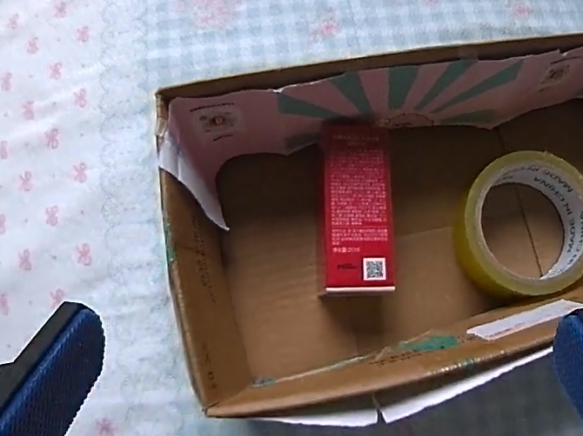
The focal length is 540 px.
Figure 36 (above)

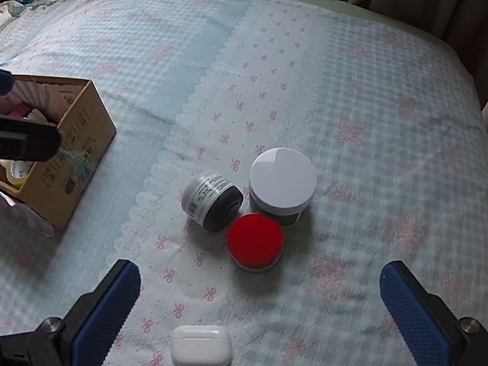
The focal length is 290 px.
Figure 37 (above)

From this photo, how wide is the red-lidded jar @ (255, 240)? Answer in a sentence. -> It's about 0.056 m across.
